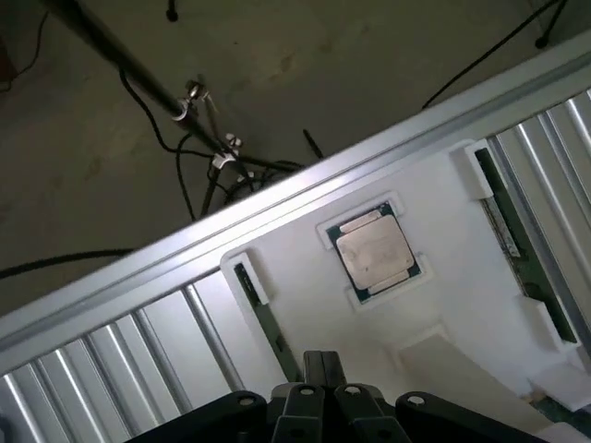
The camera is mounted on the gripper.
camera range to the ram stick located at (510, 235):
23cm
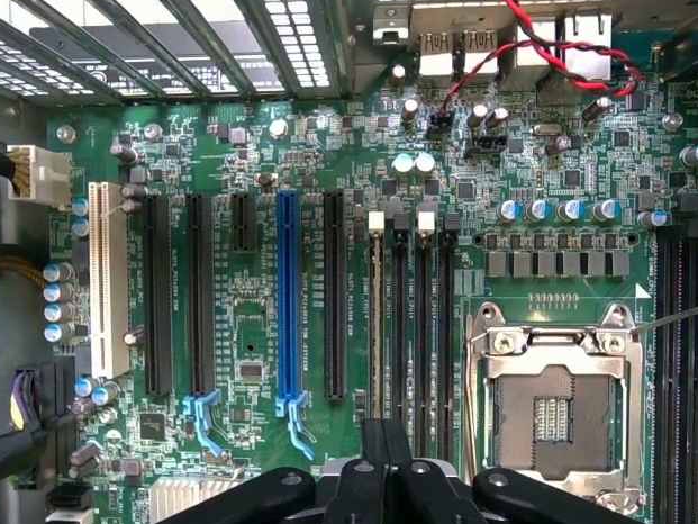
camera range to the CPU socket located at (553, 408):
19cm
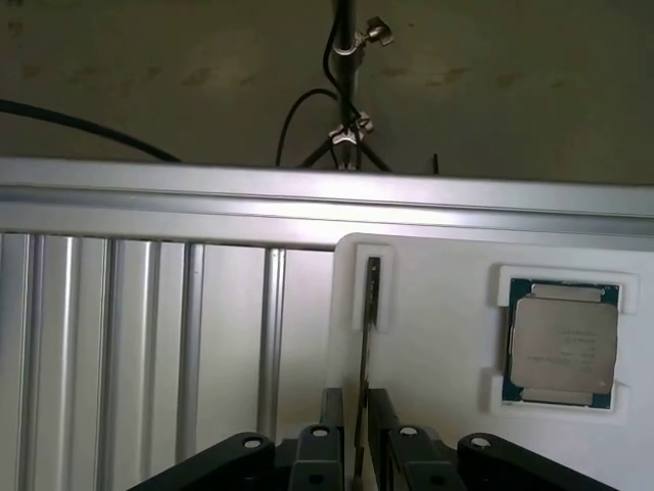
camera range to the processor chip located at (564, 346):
17cm
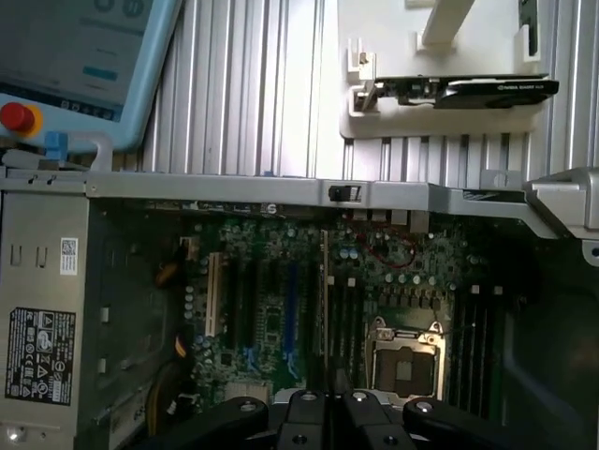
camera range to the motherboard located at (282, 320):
38cm
